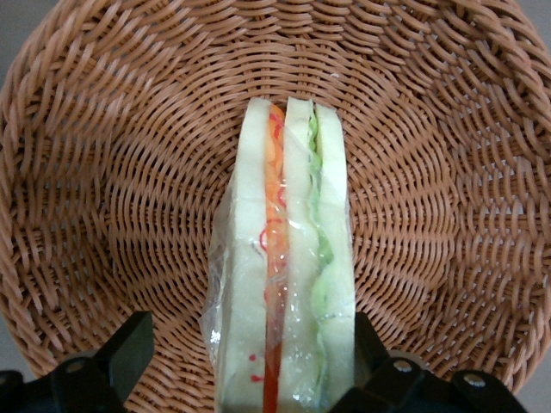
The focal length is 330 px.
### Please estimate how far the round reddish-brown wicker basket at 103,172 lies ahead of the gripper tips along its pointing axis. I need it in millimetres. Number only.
47

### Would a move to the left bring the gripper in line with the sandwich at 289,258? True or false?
false

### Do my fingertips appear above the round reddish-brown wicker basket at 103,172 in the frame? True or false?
false

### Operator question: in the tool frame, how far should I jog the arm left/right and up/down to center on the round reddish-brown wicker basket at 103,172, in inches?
left: 3.6 / up: 2.7

